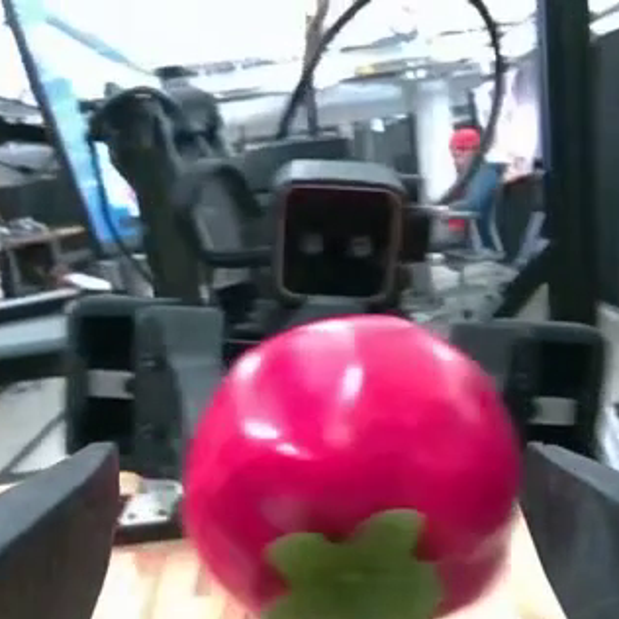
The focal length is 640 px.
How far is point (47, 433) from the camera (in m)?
3.382
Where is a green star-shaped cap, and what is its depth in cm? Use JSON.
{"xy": [363, 588], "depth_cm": 11.0}
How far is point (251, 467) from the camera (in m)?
0.111
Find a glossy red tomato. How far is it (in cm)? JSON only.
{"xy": [353, 429], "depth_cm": 10.8}
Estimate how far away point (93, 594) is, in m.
0.094
